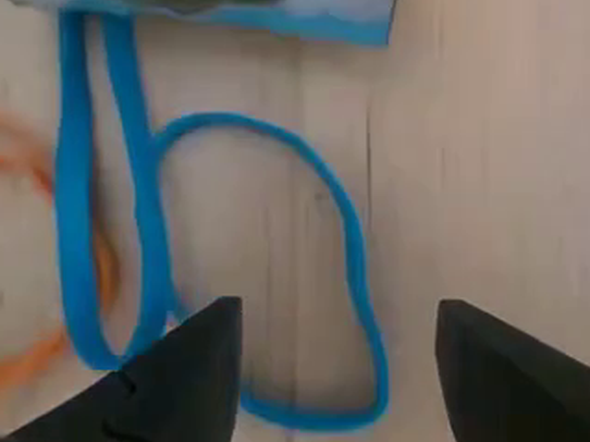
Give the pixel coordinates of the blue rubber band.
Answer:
(235, 282)

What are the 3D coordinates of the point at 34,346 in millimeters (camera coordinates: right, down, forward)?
(-55, 27, 127)

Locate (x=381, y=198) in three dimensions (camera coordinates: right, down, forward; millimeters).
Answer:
(18, -5, 123)

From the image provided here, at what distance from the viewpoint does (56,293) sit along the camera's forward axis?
0.127 meters

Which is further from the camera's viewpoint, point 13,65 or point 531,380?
point 13,65

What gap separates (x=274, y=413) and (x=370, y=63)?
0.243 feet

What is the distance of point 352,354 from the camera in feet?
0.405

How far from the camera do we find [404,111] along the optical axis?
12.2 cm

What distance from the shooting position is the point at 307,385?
0.124 m

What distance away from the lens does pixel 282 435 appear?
125mm

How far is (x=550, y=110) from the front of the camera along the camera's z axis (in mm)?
121

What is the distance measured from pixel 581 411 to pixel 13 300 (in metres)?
0.110

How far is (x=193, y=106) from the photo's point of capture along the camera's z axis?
0.124 m

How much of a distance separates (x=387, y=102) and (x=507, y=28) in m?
0.028

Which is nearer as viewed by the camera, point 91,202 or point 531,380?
point 531,380

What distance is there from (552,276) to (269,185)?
0.060m

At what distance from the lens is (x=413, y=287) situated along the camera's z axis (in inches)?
4.83
